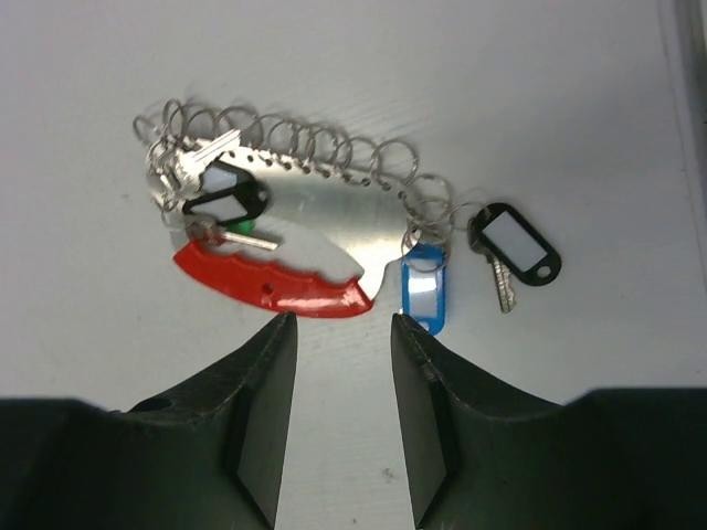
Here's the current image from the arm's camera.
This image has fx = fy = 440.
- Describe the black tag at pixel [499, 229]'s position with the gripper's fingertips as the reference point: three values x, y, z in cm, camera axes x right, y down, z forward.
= (7.4, -3.5, 5.8)
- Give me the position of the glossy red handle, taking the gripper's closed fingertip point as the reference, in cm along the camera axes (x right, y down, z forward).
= (-4.5, -0.6, 9.8)
